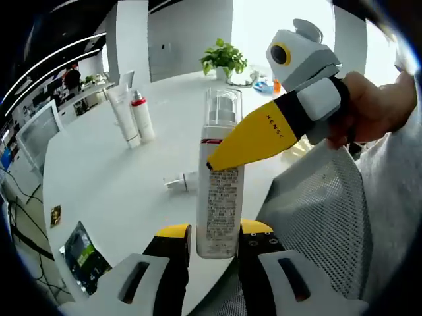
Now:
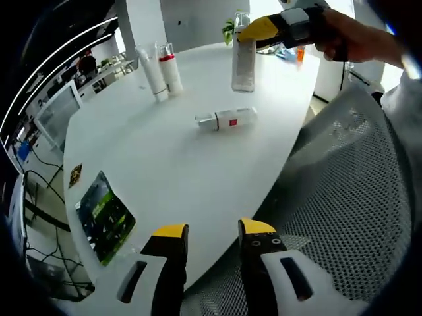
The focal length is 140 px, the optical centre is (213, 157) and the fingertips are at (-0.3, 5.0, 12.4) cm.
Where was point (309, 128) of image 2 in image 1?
[281, 180]
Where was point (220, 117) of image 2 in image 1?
[187, 180]
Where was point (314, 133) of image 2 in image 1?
[286, 185]
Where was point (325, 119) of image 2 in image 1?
[297, 172]
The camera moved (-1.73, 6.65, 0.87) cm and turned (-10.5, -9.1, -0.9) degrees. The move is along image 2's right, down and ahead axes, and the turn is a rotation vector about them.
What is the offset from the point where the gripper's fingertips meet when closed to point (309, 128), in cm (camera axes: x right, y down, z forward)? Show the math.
Same point in image 1: (281, 180)
Lens distortion: too large to triangulate
Estimated depth ≈ 24.6 cm
Right of the camera ≈ 20.7 cm
Down from the camera ≈ -6.3 cm
Offset = (right, down, depth) - fingertips = (20.7, -6.3, 24.6) - (-0.3, 5.0, 12.4) = (21.0, -11.3, 12.2) cm
Between the fingers? no
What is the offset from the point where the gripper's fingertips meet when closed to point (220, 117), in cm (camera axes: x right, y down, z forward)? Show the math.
Same point in image 1: (187, 180)
Lens distortion: small
With the camera's turn undone = (187, 180) rotated by (10.5, 9.1, 0.9) degrees = (210, 154)
Disparity in y = 154 - 117 = 37 px
Pixels from centre = 154 - 157 = -3 px
Depth = (focal length * move down - pixels from centre * move ahead) / disparity = (140 * 6.65 - (-3) * 0.87) / 37 = (931 - (-2.61)) / 37 = 933.61 / 37 = 25.2 cm
Right of the camera ≈ 1.3 cm
Down from the camera ≈ -7.5 cm
Offset = (right, down, depth) - fingertips = (1.3, -7.5, 25.2) - (-0.3, 5.0, 12.4) = (1.6, -12.5, 12.8) cm
Between the fingers? no
